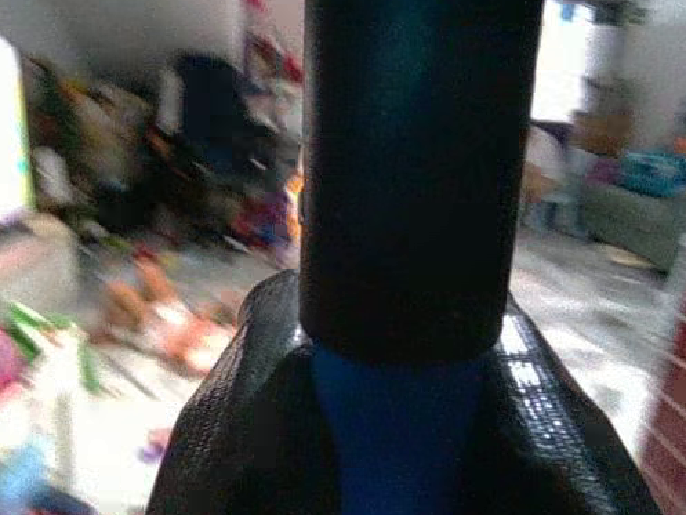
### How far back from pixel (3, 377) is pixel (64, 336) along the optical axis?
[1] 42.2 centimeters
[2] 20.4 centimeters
[2]

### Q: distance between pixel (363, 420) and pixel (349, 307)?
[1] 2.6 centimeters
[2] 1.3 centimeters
[2]

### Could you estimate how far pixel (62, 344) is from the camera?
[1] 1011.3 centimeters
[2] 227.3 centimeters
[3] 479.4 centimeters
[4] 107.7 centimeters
[4]

